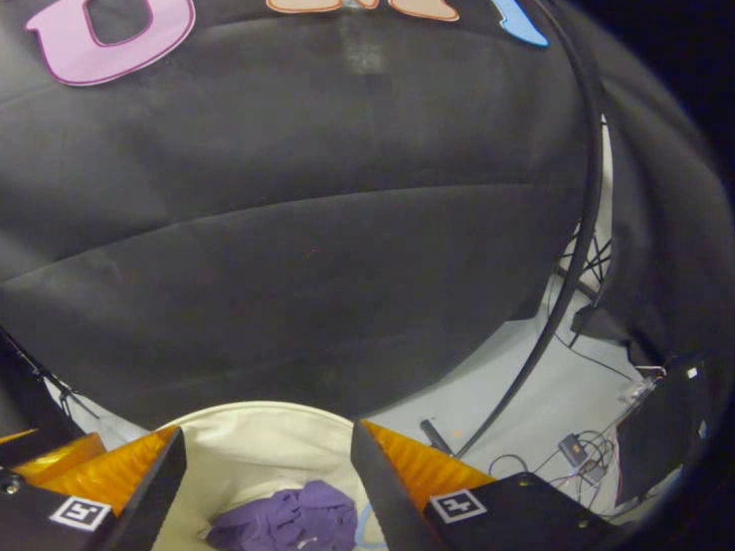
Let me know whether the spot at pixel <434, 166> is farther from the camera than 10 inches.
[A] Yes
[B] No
[A] Yes
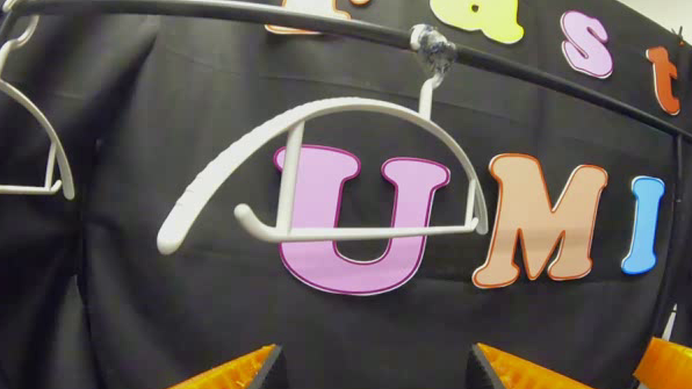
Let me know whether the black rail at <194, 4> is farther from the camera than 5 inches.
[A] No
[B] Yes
[B] Yes
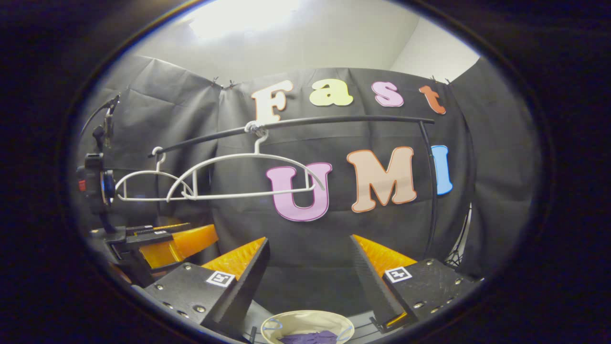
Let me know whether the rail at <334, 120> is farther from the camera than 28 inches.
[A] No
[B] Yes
[A] No
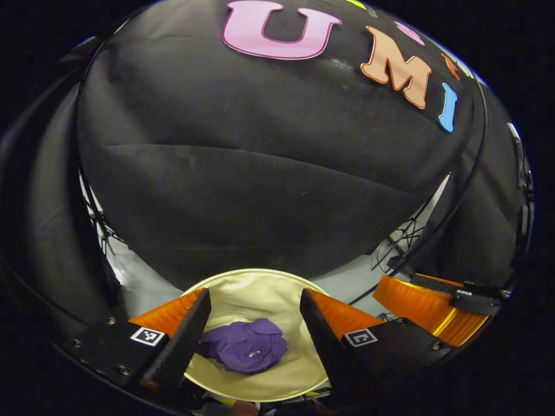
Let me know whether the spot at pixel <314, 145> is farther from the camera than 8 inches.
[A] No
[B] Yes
[B] Yes
